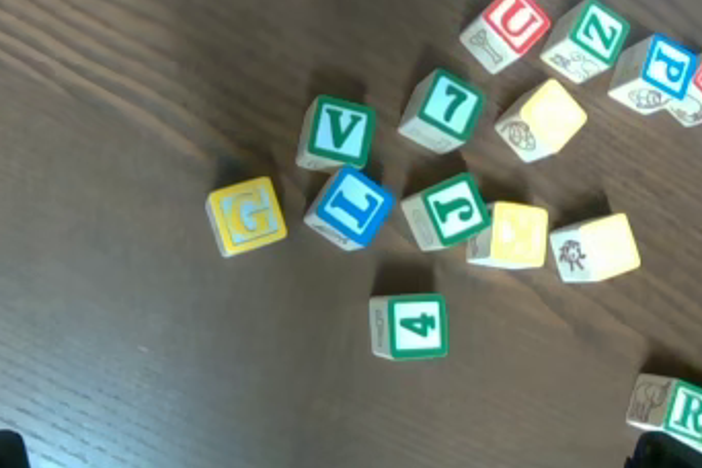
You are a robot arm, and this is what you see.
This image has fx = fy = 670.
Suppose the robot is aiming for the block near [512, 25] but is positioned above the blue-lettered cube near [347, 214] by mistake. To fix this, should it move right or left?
right

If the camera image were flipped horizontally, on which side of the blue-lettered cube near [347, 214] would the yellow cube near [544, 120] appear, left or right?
left

